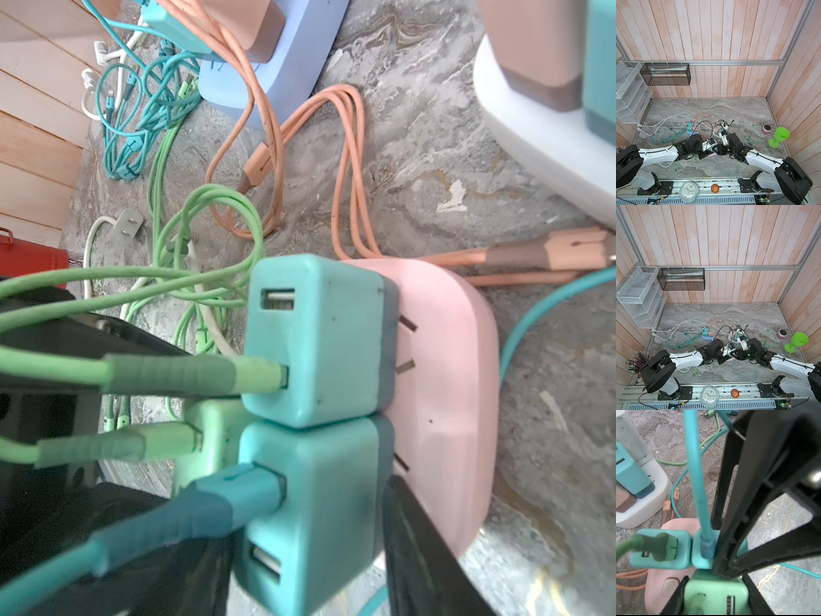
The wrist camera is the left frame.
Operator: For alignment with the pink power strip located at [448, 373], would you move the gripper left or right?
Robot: Pretty sure it's right.
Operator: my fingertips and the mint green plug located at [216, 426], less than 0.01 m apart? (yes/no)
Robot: no
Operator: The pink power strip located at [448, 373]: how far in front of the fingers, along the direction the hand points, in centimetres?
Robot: Something like 2.2 cm.
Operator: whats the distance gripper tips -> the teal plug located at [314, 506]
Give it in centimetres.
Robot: That's about 1.7 cm.
